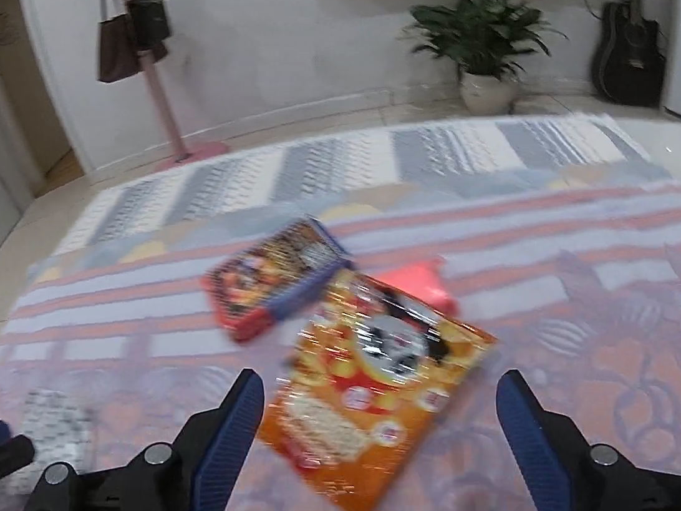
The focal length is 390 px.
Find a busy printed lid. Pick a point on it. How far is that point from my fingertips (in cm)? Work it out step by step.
Where the fingertips would meet: pixel (387, 388), depth ≈ 12.9 cm
Busy printed lid: pixel (273, 281), depth ≈ 23.6 cm
Forward = object depth - fingertip depth = 23.6 - 12.9 = 10.7 cm
Right of the fingertips ≈ -7.1 cm
Down from the fingertips ≈ -3.7 cm
Total distance = sqrt(forward^2 + right^2 + down^2) = sqrt(10.7^2 + (-7.1)^2 + (-3.7)^2) = 13.4 cm
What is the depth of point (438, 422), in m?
0.18
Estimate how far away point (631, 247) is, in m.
0.24
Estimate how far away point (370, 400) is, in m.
0.18
